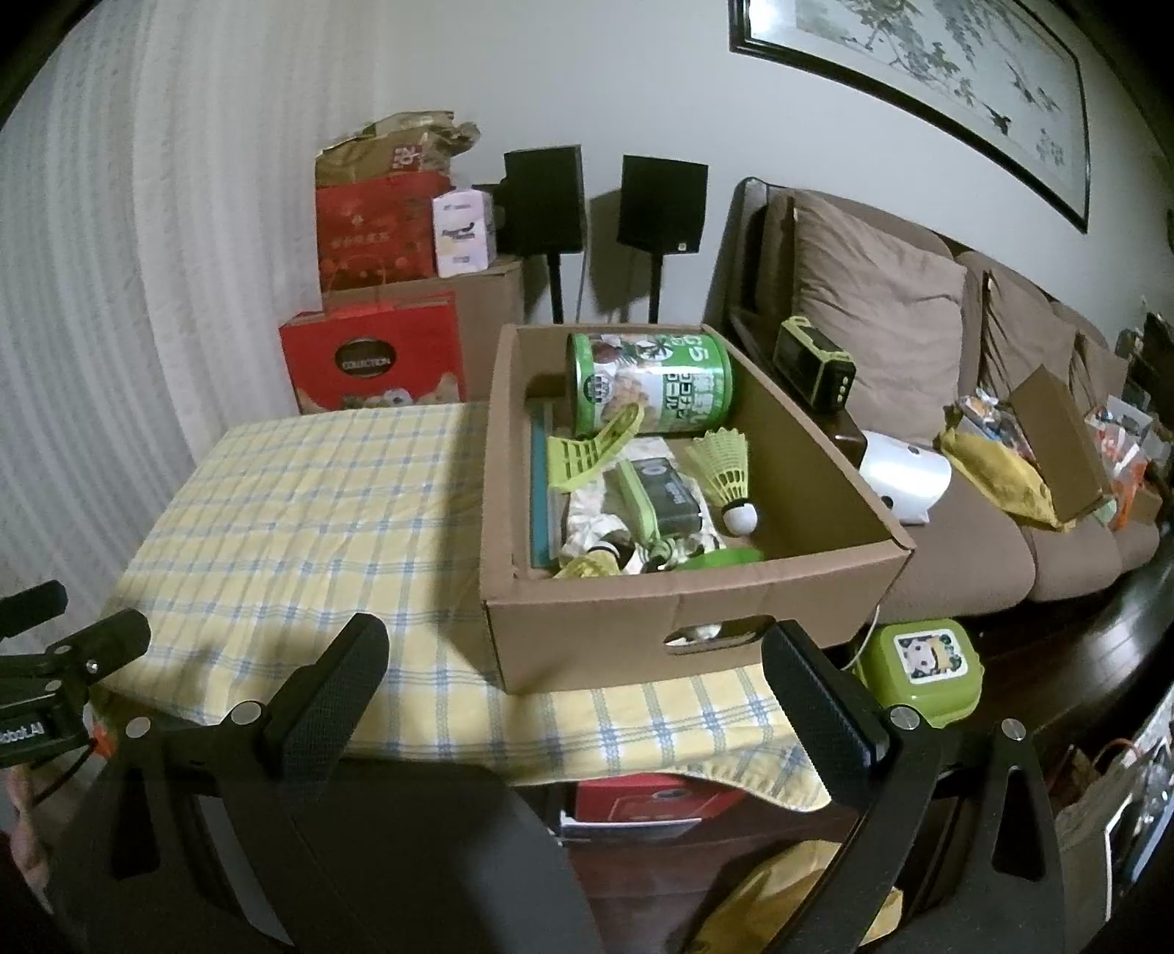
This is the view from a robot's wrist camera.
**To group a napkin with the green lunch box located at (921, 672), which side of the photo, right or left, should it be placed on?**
right

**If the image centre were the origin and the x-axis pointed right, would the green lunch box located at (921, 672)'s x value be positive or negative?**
positive

